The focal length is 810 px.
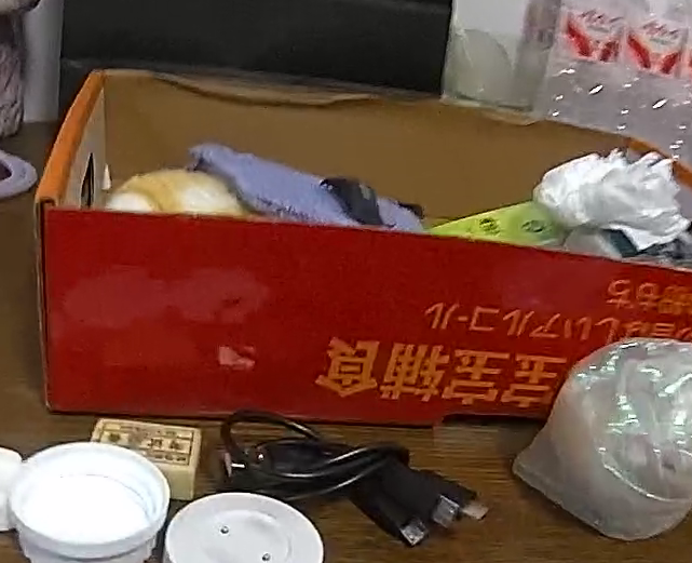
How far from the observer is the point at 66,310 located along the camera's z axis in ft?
0.76

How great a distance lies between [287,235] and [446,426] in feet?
0.31

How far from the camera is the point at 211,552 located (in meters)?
0.19

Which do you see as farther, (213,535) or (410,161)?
(410,161)

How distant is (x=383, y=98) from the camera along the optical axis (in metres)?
0.46

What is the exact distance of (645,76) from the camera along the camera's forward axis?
0.64 meters

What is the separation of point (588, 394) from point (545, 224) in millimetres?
156

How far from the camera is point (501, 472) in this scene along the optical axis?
26.1 cm

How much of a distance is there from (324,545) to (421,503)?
2.9 centimetres

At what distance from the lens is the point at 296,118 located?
0.45 meters

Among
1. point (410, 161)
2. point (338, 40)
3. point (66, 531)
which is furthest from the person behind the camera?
point (338, 40)

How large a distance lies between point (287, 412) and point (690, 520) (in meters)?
0.15

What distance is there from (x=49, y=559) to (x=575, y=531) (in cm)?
15.9

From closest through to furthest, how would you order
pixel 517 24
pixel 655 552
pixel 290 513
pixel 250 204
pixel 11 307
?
pixel 290 513 → pixel 655 552 → pixel 250 204 → pixel 11 307 → pixel 517 24

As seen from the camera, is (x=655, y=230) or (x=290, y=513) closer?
(x=290, y=513)

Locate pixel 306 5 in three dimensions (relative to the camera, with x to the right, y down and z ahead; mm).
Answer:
(-20, -185, 520)

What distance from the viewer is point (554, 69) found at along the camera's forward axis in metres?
0.63

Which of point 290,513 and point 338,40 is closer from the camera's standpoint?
point 290,513

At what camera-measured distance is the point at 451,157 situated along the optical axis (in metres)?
0.48

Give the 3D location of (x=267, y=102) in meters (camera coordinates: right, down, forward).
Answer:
(-0.041, -0.101, 0.445)

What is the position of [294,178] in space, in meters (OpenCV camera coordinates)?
(-0.020, -0.041, 0.321)

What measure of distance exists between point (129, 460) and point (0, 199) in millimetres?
278

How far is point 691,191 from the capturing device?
17.18 inches
